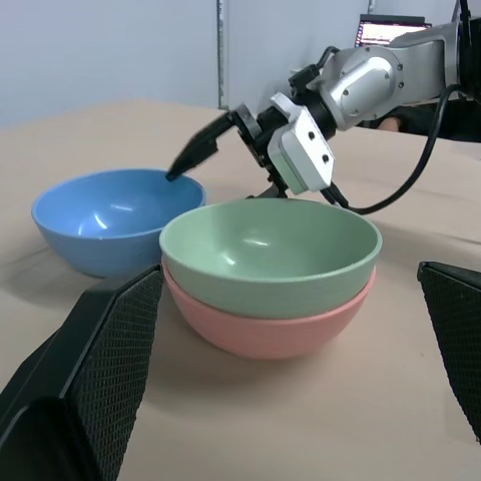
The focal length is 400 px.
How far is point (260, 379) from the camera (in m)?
0.223
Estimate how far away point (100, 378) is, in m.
0.065
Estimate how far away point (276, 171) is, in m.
0.299
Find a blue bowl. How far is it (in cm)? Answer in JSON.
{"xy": [102, 219], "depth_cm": 34.7}
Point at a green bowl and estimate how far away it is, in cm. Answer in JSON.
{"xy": [254, 258], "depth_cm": 30.3}
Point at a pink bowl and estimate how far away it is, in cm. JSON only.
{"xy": [252, 338], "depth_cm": 20.8}
